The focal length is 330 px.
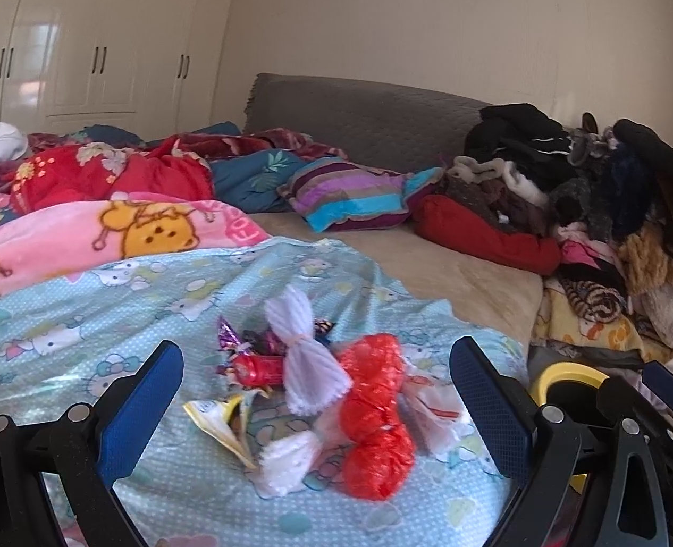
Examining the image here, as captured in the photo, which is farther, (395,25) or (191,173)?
(395,25)

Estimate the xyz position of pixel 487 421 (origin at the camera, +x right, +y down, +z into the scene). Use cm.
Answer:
(4.5, 4.4, 8.2)

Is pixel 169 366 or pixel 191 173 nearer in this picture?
pixel 169 366

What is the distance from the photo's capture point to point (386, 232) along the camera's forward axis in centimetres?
99.2

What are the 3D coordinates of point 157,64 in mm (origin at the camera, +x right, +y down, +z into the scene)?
(-1468, -1745, 2015)

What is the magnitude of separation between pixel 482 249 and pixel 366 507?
33.76 inches

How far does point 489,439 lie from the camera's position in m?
0.078

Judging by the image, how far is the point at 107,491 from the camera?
0.041 metres

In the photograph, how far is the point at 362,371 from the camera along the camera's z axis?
0.960ft

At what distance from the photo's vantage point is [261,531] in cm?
18.0

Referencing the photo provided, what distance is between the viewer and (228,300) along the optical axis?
1.499 feet

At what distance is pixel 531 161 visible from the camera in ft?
3.145

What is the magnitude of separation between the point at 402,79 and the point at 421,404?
1.979 metres

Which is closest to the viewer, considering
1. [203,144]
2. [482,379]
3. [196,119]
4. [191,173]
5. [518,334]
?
[482,379]

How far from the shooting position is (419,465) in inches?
10.51

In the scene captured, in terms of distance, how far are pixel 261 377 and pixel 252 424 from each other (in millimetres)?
49

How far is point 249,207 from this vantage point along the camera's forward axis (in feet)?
3.029

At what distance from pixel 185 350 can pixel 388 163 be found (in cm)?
155.4

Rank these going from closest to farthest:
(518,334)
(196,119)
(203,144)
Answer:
(518,334)
(203,144)
(196,119)

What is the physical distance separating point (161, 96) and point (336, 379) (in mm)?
2917

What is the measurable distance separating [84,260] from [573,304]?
123.9cm

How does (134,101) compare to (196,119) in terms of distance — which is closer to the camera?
(134,101)

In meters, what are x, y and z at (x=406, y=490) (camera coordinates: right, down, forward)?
(0.065, 0.192, 0.238)
